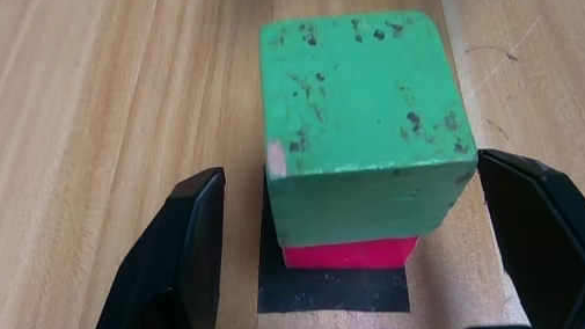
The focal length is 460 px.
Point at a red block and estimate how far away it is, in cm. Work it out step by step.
Position in the image: (381, 253)
Edge pixels: (285, 261), (411, 252)
Span in the image = sqrt((411 - 285)^2 + (261 - 252)^2) = 126 px
Physical span ≈ 4.0 cm
Depth = focal length * physical span / span in the image = 460 * 4.0 / 126 = 14.6 cm
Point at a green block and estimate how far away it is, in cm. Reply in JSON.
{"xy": [371, 147], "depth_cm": 8.8}
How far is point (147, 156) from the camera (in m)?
0.180
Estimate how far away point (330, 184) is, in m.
0.090
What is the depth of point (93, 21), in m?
0.218
